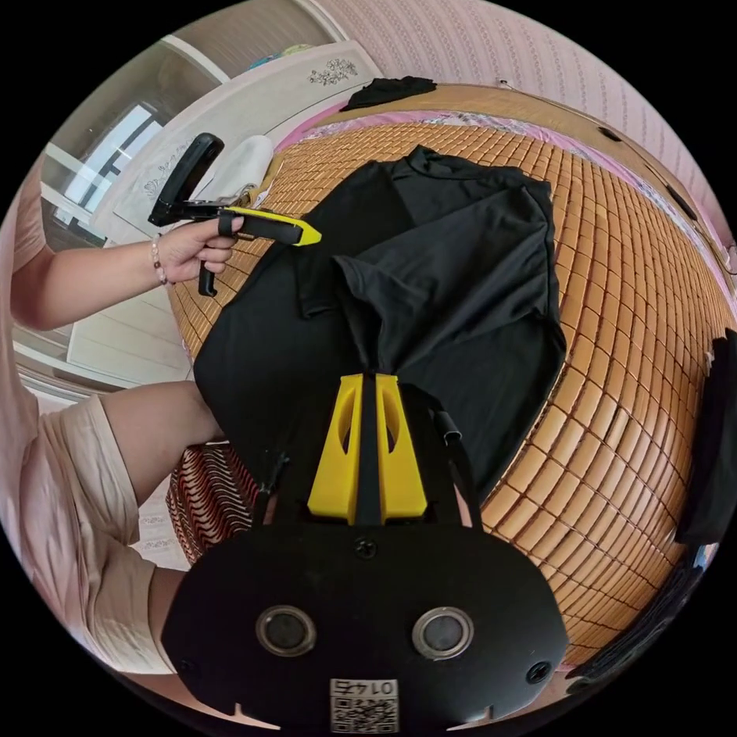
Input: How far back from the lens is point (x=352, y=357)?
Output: The depth at point (x=352, y=357) is 26.0 cm.
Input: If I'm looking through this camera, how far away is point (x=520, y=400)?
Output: The distance from the camera to point (x=520, y=400) comes out to 18.1 cm.
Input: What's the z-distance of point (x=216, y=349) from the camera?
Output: The range from the camera to point (x=216, y=349) is 36.4 cm.
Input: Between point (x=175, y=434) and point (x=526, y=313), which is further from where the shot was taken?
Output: Checking point (x=526, y=313) against point (x=175, y=434), the farther from the camera turns out to be point (x=175, y=434).
